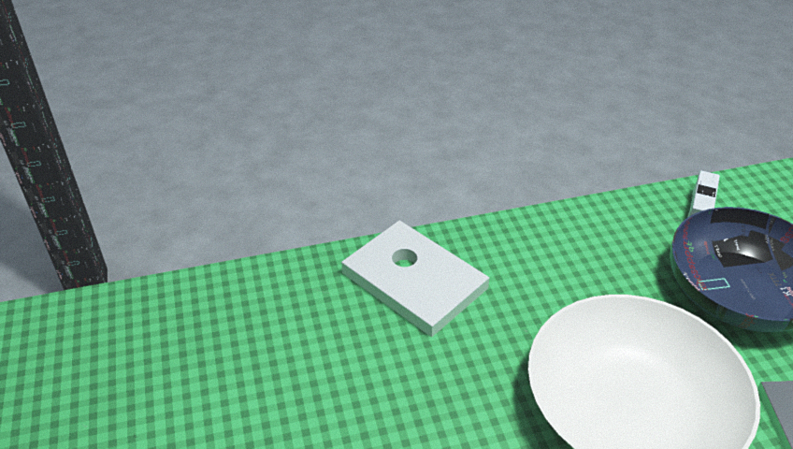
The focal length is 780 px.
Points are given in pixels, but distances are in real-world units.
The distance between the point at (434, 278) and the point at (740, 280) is 29.9 centimetres.
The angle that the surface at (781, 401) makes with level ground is 0 degrees.
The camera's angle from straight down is 47 degrees.
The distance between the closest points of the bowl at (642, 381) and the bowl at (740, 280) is 2.4 centimetres.
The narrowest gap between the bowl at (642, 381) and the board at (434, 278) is 8.5 centimetres.
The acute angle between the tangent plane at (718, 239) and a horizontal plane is 37 degrees.
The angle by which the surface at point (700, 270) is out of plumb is 90 degrees.
